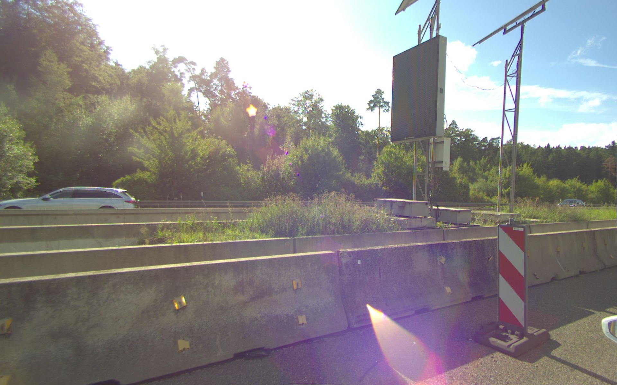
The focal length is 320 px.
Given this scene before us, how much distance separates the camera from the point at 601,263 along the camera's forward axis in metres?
7.02

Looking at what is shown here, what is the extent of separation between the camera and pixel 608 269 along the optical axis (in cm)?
669

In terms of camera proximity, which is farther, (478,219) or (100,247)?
(478,219)

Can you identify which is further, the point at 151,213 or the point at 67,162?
the point at 67,162

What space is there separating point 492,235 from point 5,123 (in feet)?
87.8

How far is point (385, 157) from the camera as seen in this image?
3767 cm

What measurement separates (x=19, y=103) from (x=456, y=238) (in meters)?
45.3

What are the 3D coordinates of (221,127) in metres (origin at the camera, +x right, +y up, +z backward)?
(-13.84, 10.07, -49.30)

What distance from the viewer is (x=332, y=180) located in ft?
104

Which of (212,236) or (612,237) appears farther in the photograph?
(612,237)

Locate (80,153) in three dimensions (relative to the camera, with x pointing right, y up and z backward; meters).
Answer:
(-24.22, 4.14, -33.29)

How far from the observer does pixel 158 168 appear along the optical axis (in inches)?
952

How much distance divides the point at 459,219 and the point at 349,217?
11.4 ft

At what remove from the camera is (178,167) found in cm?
2350

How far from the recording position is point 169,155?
25671mm

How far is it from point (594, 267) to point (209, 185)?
23.7 meters

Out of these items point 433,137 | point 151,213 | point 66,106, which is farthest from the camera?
point 66,106

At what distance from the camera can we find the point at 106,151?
113 ft

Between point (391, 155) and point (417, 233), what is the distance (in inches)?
1233

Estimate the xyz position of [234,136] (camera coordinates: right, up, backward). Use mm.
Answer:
(-12040, 8763, -49797)

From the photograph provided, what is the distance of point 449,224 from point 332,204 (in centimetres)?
300

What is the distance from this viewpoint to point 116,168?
36220 millimetres

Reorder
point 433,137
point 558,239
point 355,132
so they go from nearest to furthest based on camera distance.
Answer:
point 558,239
point 433,137
point 355,132
